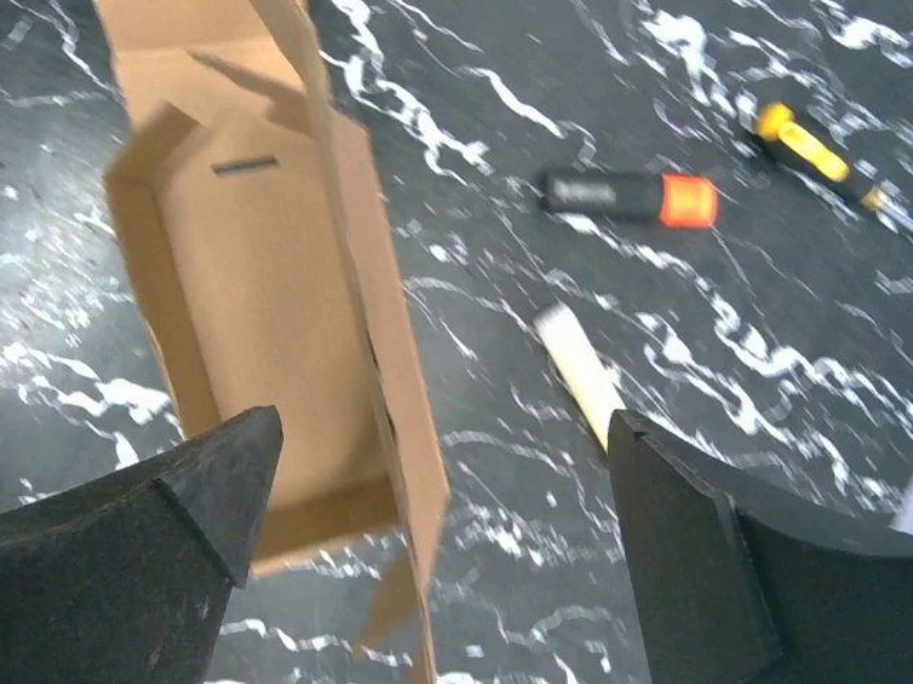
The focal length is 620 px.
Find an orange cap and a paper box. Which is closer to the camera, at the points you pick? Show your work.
Orange cap: at (691, 195), depth ≈ 36.1 cm
Paper box: at (241, 181), depth ≈ 30.0 cm
Depths: 30.0 < 36.1
Answer: paper box
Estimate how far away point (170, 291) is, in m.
0.28
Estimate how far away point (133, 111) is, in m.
0.28
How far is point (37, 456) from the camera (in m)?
0.29
